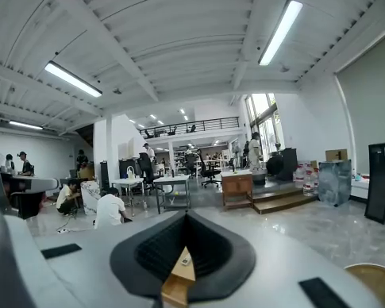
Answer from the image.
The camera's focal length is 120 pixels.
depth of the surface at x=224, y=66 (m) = 2.06
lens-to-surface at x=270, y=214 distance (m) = 1.90
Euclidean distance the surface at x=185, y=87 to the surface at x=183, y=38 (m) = 1.40
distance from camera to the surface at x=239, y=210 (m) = 2.33
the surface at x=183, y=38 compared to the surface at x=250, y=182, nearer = surface at x=183, y=38
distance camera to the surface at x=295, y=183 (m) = 2.45
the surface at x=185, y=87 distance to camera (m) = 2.75
